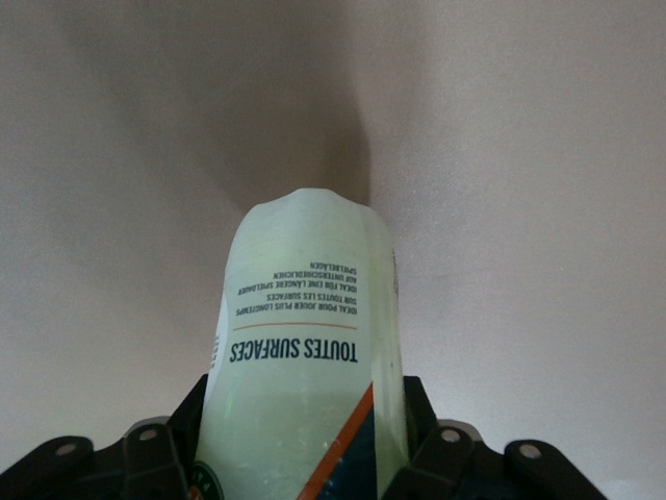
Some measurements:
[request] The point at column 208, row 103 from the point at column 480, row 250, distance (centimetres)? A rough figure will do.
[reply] It's about 16cm.
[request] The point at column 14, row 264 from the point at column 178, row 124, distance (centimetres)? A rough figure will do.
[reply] It's about 15cm.
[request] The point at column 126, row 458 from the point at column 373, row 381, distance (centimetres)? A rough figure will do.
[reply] It's about 7cm.
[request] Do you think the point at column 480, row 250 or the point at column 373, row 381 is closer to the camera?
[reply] The point at column 373, row 381 is nearer the lens.
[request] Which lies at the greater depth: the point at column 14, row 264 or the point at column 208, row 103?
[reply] It would be the point at column 14, row 264.
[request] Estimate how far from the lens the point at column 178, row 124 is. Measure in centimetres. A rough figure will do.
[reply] It's about 18cm away.
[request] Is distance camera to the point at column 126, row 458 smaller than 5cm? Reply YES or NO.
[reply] NO
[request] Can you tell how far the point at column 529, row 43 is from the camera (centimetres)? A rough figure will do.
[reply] Maybe 16cm.
